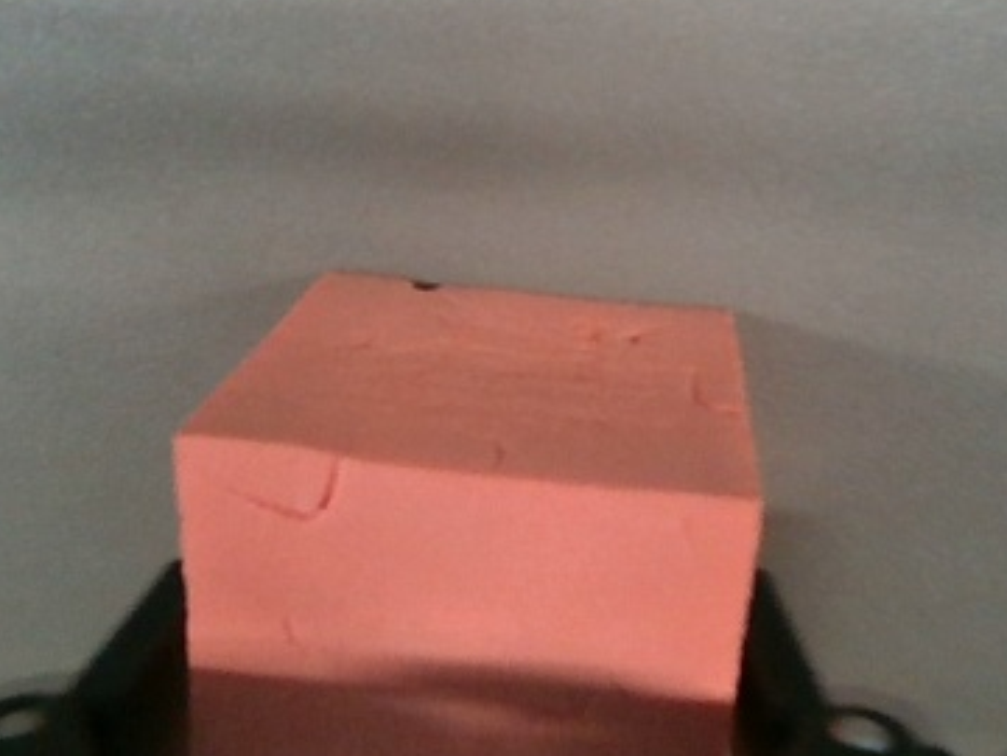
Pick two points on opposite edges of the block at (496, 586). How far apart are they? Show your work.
Actual span: about 5.8 cm
Endpoints: (188, 586), (748, 586)
Span in the image = 748 - 188 = 560 px
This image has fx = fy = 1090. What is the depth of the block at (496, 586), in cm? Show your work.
Distance = focal length * actual span / span in the image = 1090 * 5.8 / 560 = 11.3 cm
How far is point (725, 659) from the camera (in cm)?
11.2
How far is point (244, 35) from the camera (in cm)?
15.5
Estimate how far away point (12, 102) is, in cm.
16.2
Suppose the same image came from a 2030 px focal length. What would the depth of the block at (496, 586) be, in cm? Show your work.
Distance = focal length * actual span / span in the image = 2030 * 5.8 / 560 = 21.0 cm
